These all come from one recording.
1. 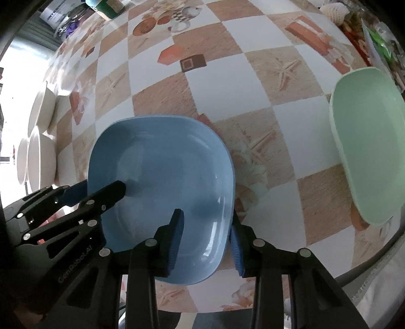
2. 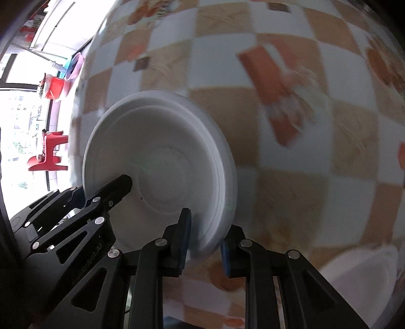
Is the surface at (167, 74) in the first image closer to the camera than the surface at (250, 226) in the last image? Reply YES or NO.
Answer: NO
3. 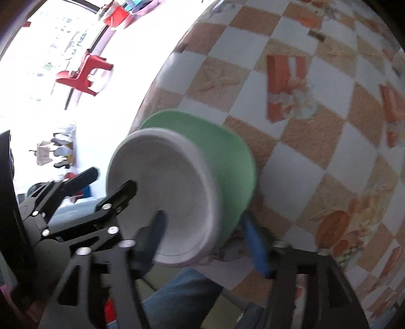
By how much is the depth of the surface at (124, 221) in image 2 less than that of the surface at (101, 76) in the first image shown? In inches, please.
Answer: 2.4 inches
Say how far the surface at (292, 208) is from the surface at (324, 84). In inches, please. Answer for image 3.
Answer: around 5.6 inches
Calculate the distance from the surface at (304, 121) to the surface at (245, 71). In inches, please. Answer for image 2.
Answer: around 2.7 inches
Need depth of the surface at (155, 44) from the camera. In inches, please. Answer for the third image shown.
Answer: around 31.0 inches
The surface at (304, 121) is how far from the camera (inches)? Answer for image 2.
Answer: around 4.3 inches
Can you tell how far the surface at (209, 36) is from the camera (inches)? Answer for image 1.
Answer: around 6.0 inches
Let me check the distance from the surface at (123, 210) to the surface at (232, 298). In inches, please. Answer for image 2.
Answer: around 6.1 inches
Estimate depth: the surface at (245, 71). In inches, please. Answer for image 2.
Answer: around 4.6 inches
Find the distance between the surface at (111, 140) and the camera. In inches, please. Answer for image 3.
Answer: around 37.4 inches
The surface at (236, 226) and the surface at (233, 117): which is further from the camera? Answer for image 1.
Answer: the surface at (233, 117)
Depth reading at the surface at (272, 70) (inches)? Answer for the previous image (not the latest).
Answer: around 4.4 inches
